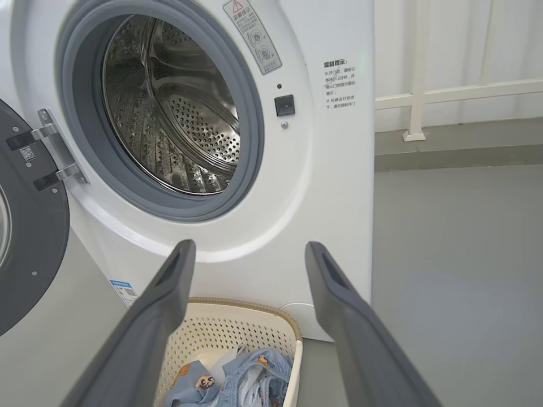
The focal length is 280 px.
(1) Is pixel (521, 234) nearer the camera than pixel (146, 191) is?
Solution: Nope.
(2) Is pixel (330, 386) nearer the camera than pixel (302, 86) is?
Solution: Nope.
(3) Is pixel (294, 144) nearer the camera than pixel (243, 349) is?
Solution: Yep.
